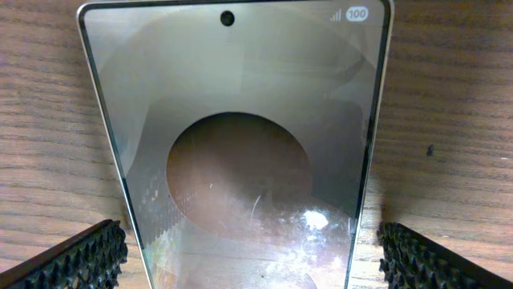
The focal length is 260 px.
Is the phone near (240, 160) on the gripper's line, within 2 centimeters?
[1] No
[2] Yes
[1]
